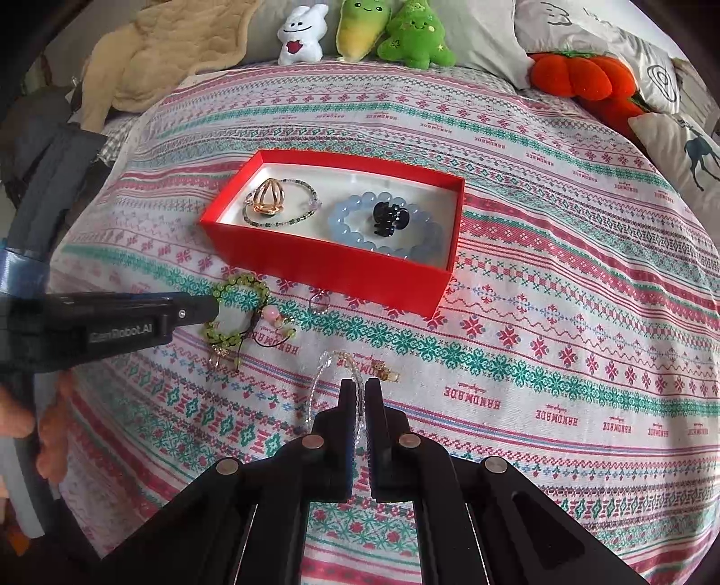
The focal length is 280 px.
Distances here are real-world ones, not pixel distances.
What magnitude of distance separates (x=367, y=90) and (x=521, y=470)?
1.552 ft

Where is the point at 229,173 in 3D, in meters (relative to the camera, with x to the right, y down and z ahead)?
(-0.149, -0.162, 0.259)

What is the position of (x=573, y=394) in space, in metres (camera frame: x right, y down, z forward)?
(0.160, 0.059, 0.158)

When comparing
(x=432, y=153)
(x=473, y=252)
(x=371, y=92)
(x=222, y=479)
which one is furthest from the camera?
(x=371, y=92)

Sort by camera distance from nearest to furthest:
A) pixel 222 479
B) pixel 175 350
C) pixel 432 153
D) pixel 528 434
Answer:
pixel 222 479 → pixel 528 434 → pixel 175 350 → pixel 432 153

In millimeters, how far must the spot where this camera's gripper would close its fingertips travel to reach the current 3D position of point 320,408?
53

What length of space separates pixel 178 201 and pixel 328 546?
34.5 cm

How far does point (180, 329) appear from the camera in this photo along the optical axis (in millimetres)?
192

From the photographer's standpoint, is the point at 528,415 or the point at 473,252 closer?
the point at 528,415

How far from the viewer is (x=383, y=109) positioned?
0.291m

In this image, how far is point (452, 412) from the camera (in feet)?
0.534

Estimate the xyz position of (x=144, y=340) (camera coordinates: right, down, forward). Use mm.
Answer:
(-99, 11, 98)

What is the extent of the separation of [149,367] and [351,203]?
207 mm

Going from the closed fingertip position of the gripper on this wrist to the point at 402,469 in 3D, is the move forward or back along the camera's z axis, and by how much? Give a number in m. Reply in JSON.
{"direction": "back", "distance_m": 0.058}

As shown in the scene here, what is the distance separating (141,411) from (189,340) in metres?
0.072

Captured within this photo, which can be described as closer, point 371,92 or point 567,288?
point 567,288

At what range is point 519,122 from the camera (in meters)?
0.272

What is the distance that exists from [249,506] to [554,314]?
0.232 m

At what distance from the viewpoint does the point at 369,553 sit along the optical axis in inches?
4.63

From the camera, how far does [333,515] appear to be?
0.131 m

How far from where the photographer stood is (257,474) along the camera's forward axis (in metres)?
0.067

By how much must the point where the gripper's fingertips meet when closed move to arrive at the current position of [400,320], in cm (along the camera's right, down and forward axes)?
(2.7, -3.4, 6.4)

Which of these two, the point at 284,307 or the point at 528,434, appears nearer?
the point at 528,434

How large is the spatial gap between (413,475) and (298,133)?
34.3 centimetres

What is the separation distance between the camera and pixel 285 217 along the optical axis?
0.192 metres

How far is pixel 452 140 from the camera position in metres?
0.279

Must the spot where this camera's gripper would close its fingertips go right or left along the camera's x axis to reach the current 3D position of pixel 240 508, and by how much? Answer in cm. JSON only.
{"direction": "left", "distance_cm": 3.4}
